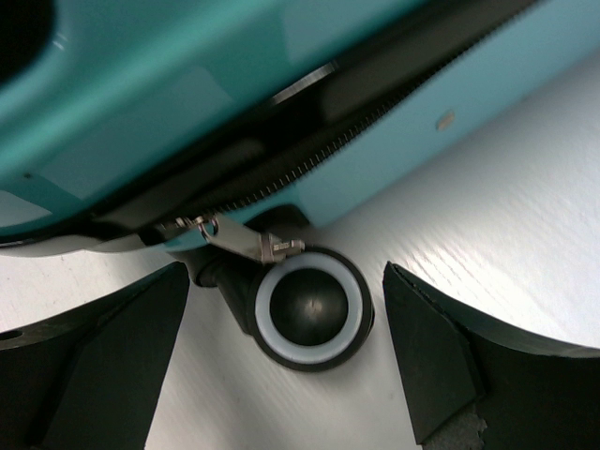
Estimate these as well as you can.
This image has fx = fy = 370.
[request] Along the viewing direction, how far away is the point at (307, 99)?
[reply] 0.089 m
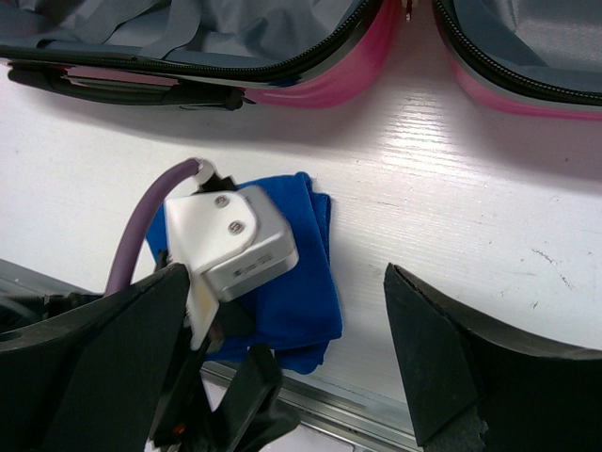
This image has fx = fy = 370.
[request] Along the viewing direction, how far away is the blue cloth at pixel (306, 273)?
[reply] 0.286 m
